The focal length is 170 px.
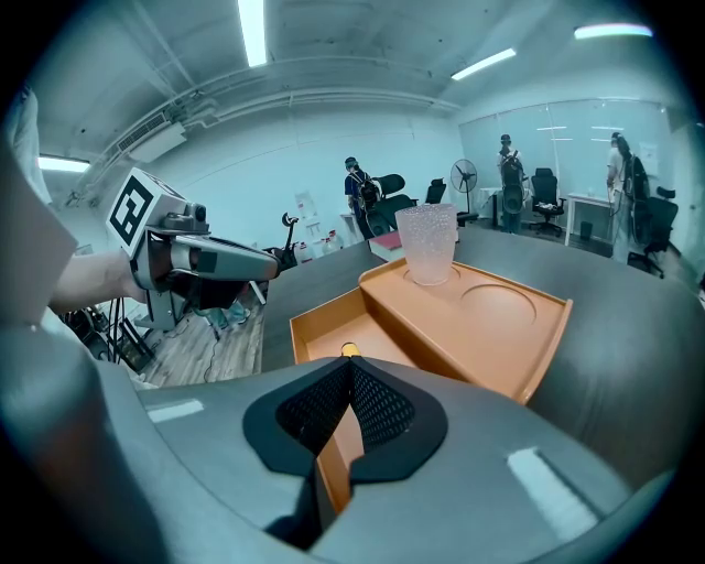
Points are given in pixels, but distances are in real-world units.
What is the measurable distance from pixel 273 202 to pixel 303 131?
137.6 centimetres

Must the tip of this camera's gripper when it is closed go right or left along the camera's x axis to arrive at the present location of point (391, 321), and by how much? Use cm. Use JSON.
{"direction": "right", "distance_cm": 5.5}

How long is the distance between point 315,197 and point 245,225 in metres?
1.319

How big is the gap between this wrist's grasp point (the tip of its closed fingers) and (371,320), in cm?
17.1

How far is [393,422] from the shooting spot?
0.067m

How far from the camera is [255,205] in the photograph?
247.3 cm

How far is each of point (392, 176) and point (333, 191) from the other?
1.836 metres

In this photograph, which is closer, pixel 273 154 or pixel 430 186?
pixel 273 154

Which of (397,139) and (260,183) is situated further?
(397,139)

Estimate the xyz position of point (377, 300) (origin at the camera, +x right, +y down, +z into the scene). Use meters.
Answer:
(0.032, 0.031, 0.221)

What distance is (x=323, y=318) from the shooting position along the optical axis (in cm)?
26.1

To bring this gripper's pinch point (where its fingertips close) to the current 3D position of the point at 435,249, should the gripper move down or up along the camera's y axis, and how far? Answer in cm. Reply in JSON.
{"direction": "up", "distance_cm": 8.5}

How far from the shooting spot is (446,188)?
3.337 m

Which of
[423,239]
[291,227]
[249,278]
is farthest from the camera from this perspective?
[291,227]

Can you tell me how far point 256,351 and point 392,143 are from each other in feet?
13.194

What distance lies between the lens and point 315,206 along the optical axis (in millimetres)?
2768

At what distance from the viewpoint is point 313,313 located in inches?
9.86

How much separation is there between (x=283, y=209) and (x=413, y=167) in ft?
8.920

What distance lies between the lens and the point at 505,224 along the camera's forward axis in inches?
82.95

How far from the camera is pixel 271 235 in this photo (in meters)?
2.691

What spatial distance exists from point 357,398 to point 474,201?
4.536 m

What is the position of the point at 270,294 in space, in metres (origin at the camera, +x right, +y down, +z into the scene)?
(-0.268, 0.057, 0.504)

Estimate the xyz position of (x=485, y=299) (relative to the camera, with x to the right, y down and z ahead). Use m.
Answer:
(0.148, 0.025, 0.159)

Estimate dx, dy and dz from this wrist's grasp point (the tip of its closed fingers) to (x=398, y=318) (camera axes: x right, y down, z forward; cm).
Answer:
(5.6, -0.6, 7.2)

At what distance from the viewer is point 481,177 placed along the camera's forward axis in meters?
2.776

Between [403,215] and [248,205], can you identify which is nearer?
[403,215]

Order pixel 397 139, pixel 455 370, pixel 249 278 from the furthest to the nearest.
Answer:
pixel 397 139, pixel 249 278, pixel 455 370
